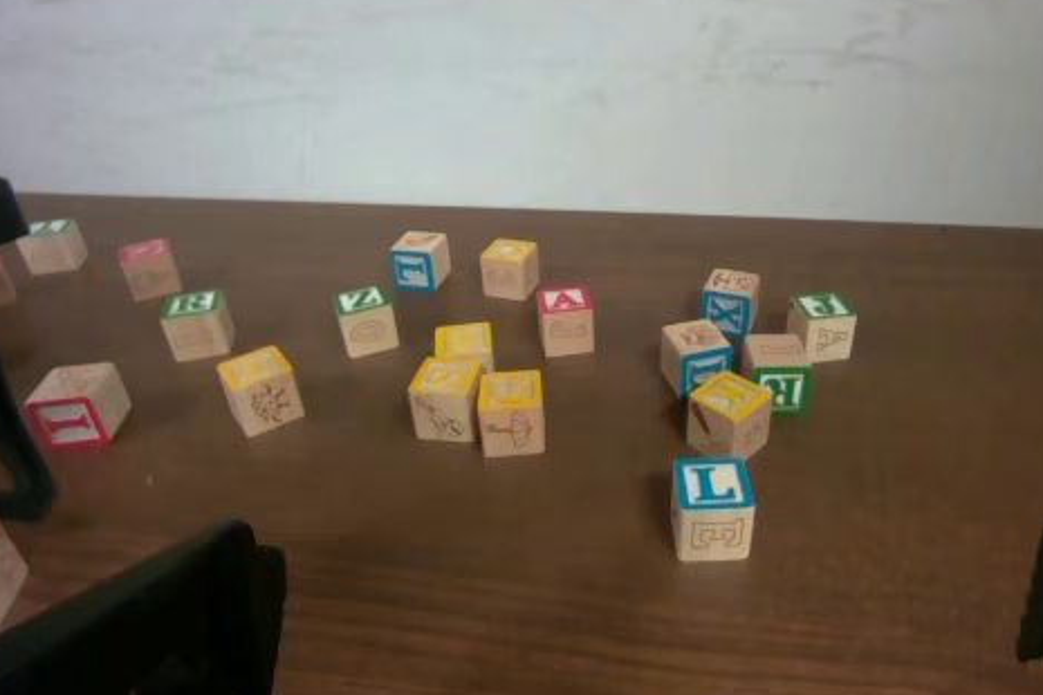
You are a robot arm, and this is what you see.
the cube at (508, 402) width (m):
0.03
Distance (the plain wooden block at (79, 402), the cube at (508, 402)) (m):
0.22
